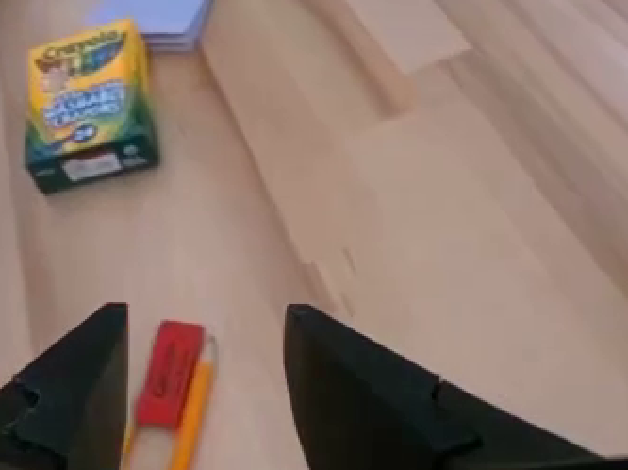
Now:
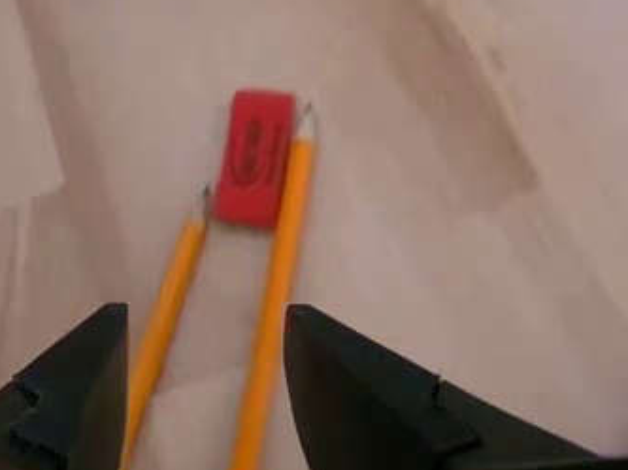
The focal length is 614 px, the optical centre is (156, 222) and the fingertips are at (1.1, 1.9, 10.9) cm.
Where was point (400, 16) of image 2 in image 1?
[283, 269]
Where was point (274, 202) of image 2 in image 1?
[178, 413]
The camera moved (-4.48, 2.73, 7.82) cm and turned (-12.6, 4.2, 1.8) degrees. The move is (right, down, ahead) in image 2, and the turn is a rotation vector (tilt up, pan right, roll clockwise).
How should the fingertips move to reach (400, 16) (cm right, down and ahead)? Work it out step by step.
In image 1: (283, 269)
Lens distortion: small
With the camera's turn undone = (283, 269) rotated by (12.6, -4.2, -1.8) degrees = (237, 130)
Shift in x = 237 - 400 = -163 px
Pixels from centre = 237 - 156 = 81 px
Depth = (focal length × move right - pixels from centre × move ahead) / shift = (614 × (-4.48) - 81 × 7.82) / (-163) = (-2750.72 - 633.42) / (-163) = -3384.14 / (-163) = 20.8 cm
Right of the camera = (x - centre x) × depth / focal length = (400 - 156) × 20.8 / 614 = 8.3 cm
Down from the camera = (y - centre y) × depth / focal length = (16 - 222) × 20.8 / 614 = -7.0 cm
From the fingertips = (right, down, depth) - fingertips = (8.3, -7.0, 20.8) - (1.1, 1.9, 10.9) = (7.2, -8.9, 9.9) cm
Is that point where the fingertips would close? no
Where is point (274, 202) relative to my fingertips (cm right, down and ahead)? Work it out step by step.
In image 1: (178, 413)
Lens distortion: small
With the camera's turn undone = (178, 413) rotated by (12.6, -4.2, -1.8) degrees = (136, 272)
Shift in x = 136 - 274 = -138 px
Pixels from centre = 136 - 156 = -20 px
Depth = (focal length × move right - pixels from centre × move ahead) / shift = (614 × (-4.48) - (-20) × 7.82) / (-138) = (-2750.72 - (-156.4)) / (-138) = -2594.32 / (-138) = 18.8 cm
Right of the camera = (x - centre x) × depth / focal length = (274 - 156) × 18.8 / 614 = 3.6 cm
Down from the camera = (y - centre y) × depth / focal length = (202 - 222) × 18.8 / 614 = -0.6 cm
From the fingertips = (right, down, depth) - fingertips = (3.6, -0.6, 18.8) - (1.1, 1.9, 10.9) = (2.5, -2.5, 7.9) cm
Is that point where the fingertips would close? no
